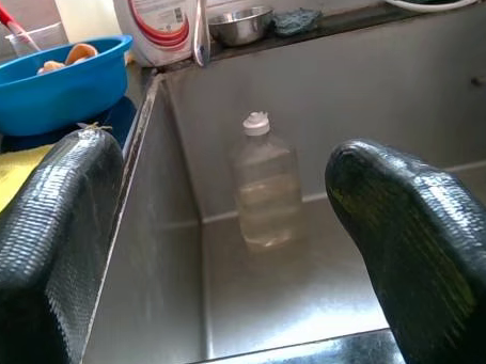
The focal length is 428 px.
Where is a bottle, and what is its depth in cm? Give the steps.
Pixel: (266, 185)
Edges: (235, 183), (298, 176)
Size in the image = √((298 − 235)² + (183 − 176)²) = 63 px
Actual size ≈ 7.7 cm
Depth = focal length × actual size / size in the image = 428 × 7.7 / 63 = 52.3 cm
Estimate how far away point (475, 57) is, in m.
0.517
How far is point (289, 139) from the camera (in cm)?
55.1
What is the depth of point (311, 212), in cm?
56.1
